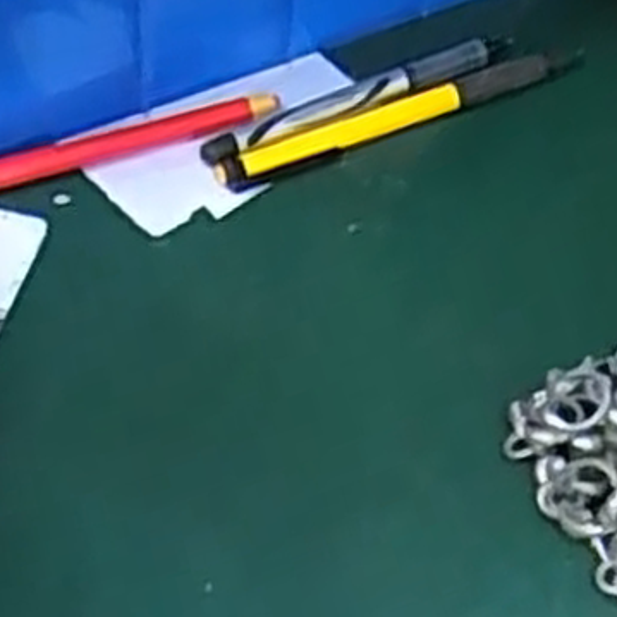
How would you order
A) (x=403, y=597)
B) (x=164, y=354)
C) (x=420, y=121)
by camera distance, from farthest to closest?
(x=420, y=121), (x=164, y=354), (x=403, y=597)

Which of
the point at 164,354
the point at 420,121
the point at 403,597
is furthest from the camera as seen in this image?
the point at 420,121

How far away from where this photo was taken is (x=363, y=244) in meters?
0.401

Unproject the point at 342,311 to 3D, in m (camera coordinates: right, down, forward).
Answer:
(0.011, 0.001, 0.386)

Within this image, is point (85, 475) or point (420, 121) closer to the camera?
point (85, 475)

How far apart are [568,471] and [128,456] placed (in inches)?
4.70

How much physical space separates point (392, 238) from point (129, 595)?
0.143 meters

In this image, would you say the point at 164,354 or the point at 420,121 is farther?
the point at 420,121

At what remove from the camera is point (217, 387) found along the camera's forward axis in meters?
0.367

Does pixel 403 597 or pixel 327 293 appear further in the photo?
pixel 327 293

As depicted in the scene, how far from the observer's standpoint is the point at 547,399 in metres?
0.354

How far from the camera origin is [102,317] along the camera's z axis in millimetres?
378

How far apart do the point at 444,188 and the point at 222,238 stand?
7.5 centimetres

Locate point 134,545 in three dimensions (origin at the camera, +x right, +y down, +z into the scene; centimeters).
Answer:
(-4.5, 6.1, 33.3)

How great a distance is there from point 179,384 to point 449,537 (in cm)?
8.8

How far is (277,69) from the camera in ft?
1.456

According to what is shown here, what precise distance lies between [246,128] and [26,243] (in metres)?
0.081

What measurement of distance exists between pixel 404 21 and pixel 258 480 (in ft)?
0.615

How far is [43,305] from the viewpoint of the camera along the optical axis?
37.9 centimetres

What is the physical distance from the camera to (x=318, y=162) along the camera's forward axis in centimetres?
41.5

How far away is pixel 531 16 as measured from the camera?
1.487 feet

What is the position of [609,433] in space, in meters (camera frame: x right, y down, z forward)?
(0.081, 0.034, 0.343)

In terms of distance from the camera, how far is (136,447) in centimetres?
35.0
